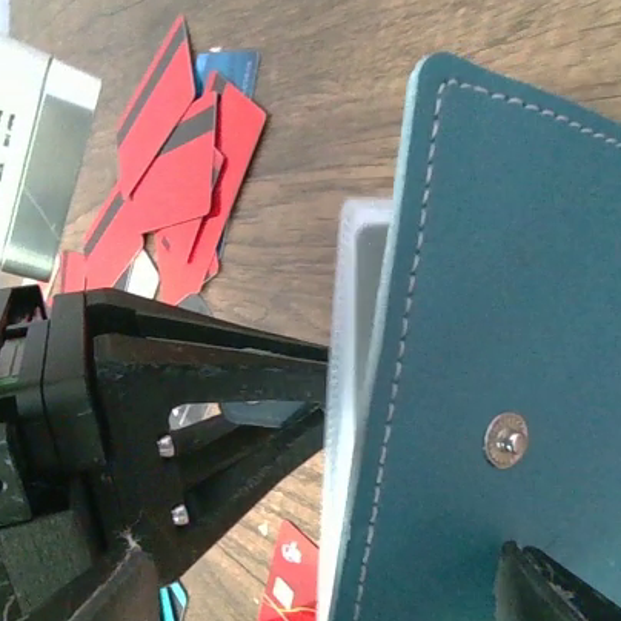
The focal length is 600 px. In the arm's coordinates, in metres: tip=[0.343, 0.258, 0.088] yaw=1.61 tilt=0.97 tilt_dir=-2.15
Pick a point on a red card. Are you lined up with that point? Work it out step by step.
Red card: pixel (163, 96)
Spot straight below the gripper: (564, 522)
Offset right in the image ≈ -0.201 m
Offset up in the image ≈ 0.184 m
Image right, in the arm's axes = (cos(yaw), sin(yaw)) = (cos(1.61), sin(1.61)) = (-0.039, 0.999)
Image up, in the arm's axes = (-sin(yaw), cos(yaw)) = (-0.999, -0.039)
Move = offset right × image right + offset up × image up = -0.201 × (-0.039, 0.999) + 0.184 × (-0.999, -0.039) = (-0.176, -0.208) m
New position = tip + move = (0.343, 0.258) + (-0.176, -0.208) = (0.167, 0.050) m
Length of the move = √((-0.176)² + (-0.208)²) = 0.272 m
Lined up (within 0.02 m)? 0.272 ≥ 0.02, so no
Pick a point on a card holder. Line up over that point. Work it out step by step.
Card holder: pixel (529, 297)
Spot straight below the gripper: (564, 522)
Offset right in the image ≈ 0.023 m (as if seen from straight overhead; perspective puts the point's pixel left of the landing spot)
Offset up in the image ≈ 0.045 m
Image right, in the arm's axes = (cos(yaw), sin(yaw)) = (cos(1.61), sin(1.61)) = (-0.039, 0.999)
Image up, in the arm's axes = (-sin(yaw), cos(yaw)) = (-0.999, -0.039)
Move = offset right × image right + offset up × image up = 0.023 × (-0.039, 0.999) + 0.045 × (-0.999, -0.039) = (-0.046, 0.021) m
New position = tip + move = (0.343, 0.258) + (-0.046, 0.021) = (0.297, 0.279) m
Length of the move = √((-0.046)² + 0.021²) = 0.051 m
Already lined up (within 0.02 m)? 0.051 ≥ 0.02, so no
